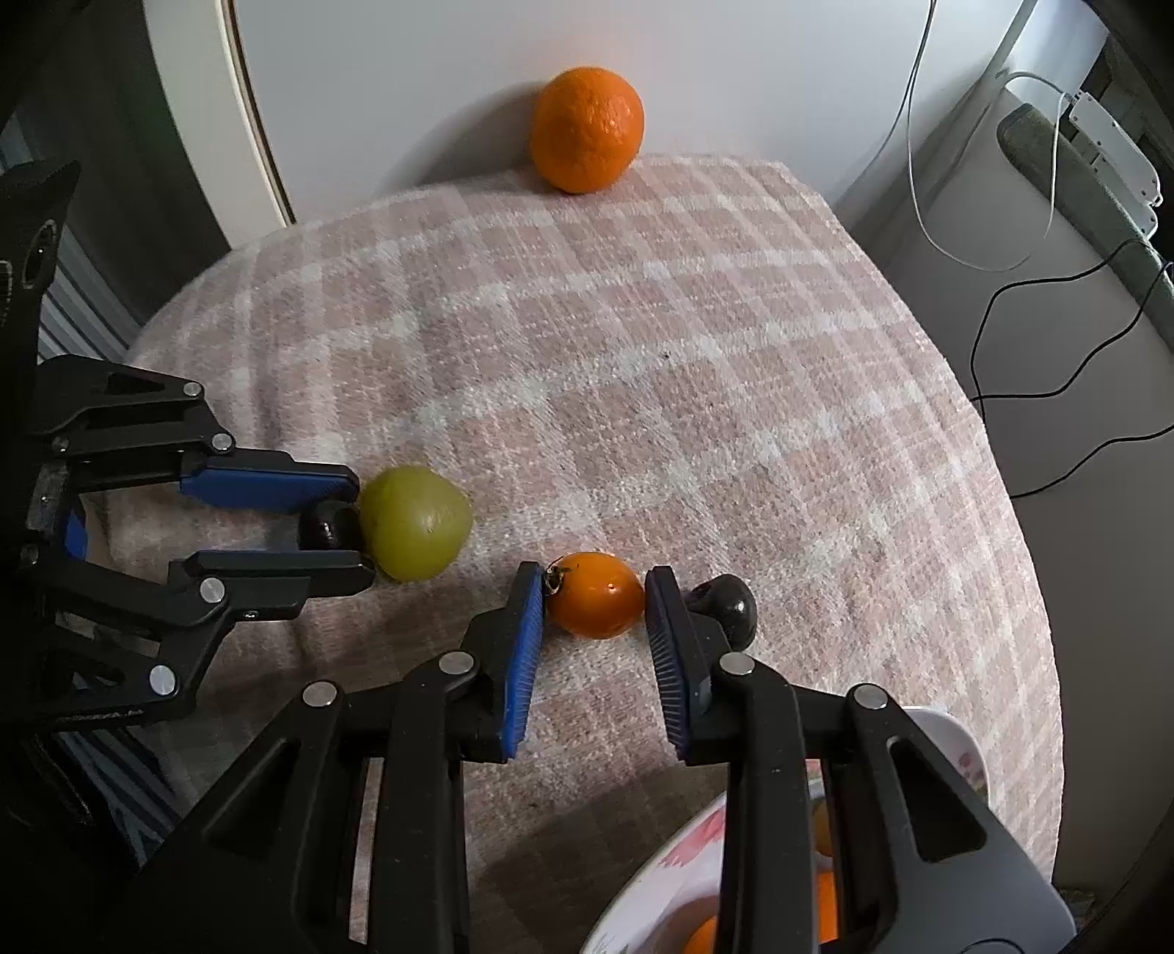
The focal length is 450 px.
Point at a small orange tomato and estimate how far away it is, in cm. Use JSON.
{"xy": [596, 597], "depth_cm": 11.4}
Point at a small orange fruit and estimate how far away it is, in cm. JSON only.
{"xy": [588, 117], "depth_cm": 17.0}
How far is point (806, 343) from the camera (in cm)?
19.4
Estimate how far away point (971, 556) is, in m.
0.165
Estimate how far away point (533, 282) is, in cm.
18.4
